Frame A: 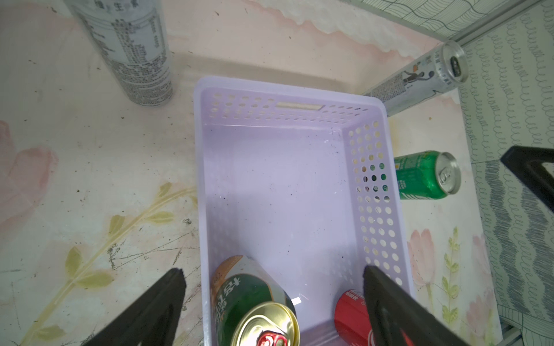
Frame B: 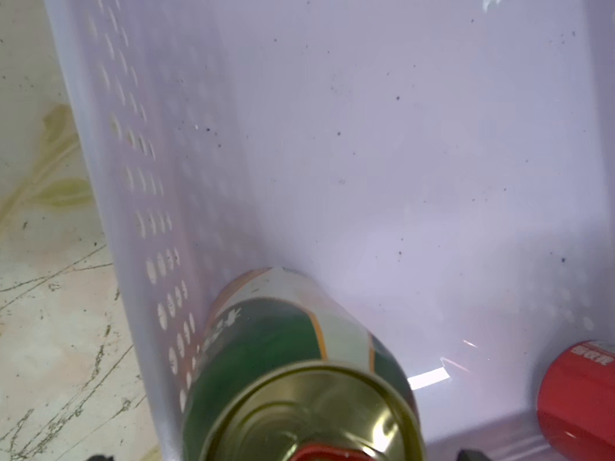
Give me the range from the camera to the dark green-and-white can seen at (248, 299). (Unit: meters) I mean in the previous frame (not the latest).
Around 0.151 metres

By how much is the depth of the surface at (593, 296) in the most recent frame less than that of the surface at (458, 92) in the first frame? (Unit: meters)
0.291 metres

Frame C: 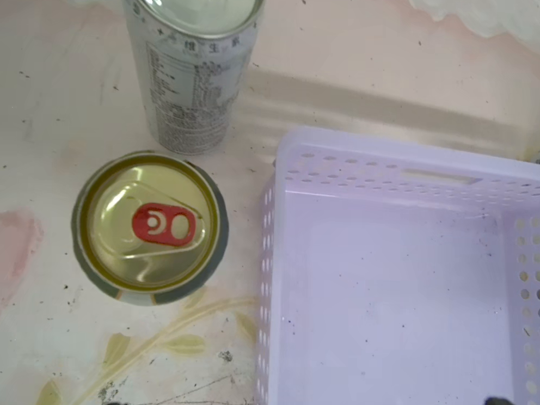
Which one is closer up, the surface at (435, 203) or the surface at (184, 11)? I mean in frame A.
The surface at (184, 11)

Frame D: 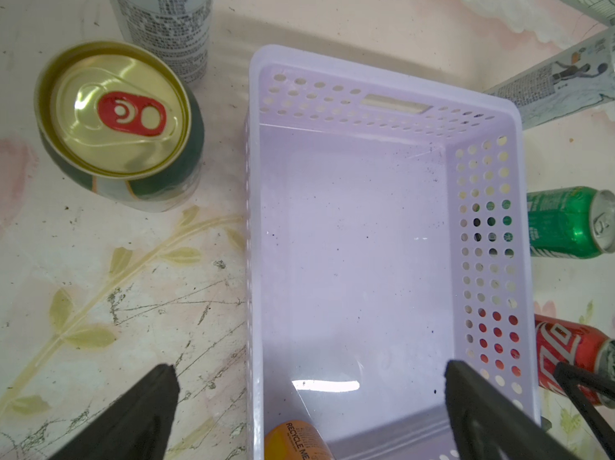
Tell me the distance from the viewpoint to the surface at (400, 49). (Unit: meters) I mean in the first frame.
Around 0.454 metres

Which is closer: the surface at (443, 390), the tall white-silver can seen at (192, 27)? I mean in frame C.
The tall white-silver can seen at (192, 27)

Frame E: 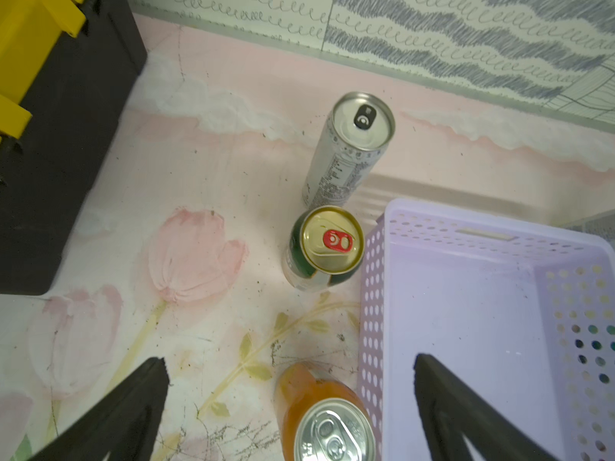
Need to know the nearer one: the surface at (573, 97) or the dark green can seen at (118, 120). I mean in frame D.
The dark green can seen at (118, 120)

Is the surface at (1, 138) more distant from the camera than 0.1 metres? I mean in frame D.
Yes

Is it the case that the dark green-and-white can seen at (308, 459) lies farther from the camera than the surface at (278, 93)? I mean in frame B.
No

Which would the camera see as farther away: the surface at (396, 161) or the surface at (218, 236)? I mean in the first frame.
The surface at (396, 161)

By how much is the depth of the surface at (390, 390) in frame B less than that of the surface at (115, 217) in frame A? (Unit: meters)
0.121 metres

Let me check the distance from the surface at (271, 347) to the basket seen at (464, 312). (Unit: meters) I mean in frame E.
Around 0.240 metres

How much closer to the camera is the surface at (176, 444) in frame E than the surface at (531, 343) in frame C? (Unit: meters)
0.046 metres

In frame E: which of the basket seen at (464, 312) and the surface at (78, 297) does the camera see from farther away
The basket seen at (464, 312)

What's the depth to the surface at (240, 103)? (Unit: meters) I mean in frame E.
Around 0.370 metres

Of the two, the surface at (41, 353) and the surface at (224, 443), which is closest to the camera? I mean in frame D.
The surface at (41, 353)

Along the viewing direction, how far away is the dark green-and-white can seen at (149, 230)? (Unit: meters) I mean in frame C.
Around 0.155 metres

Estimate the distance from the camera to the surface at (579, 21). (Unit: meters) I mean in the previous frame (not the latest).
Around 0.460 metres

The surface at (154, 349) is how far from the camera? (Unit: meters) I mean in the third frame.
Around 0.252 metres

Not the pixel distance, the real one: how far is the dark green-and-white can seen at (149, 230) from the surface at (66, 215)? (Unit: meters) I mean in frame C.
Around 0.131 metres

